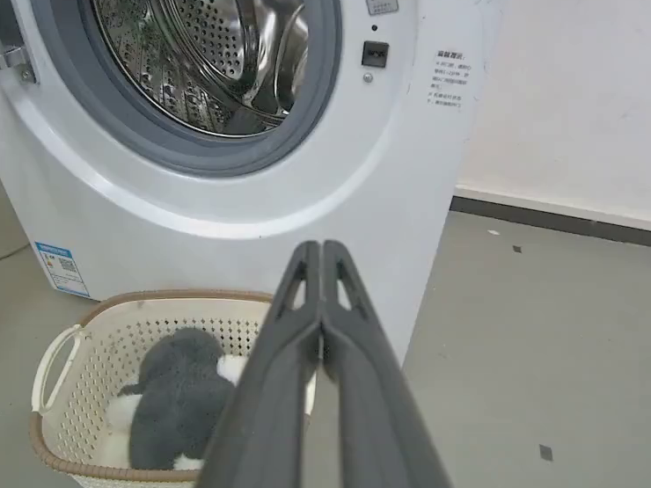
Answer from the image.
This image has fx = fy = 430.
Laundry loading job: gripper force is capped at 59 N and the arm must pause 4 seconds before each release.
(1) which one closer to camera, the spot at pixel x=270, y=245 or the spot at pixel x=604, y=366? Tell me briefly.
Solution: That's the spot at pixel x=270, y=245.
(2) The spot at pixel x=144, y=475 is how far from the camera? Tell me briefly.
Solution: The depth is 41.9 cm.
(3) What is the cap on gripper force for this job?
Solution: 59 N
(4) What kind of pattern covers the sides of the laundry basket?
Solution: Rows of small holes
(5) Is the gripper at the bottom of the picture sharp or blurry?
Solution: Blurry
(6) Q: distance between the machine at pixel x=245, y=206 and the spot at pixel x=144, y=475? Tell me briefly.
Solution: About 31.0 cm, straight-line.
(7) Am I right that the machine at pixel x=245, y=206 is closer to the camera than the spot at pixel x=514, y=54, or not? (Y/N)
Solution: Y.
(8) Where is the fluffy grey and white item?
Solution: It is in the basket in front of the washing machine.
